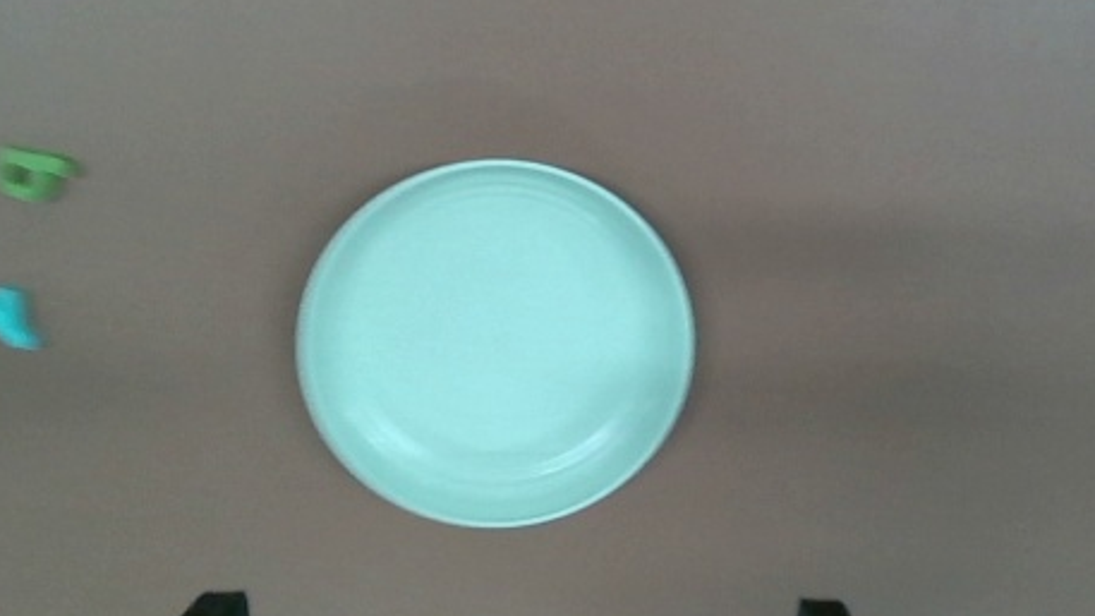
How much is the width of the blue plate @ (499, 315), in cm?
That'd be about 20.0 centimeters.

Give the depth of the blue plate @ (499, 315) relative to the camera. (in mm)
487 millimeters, roughly.

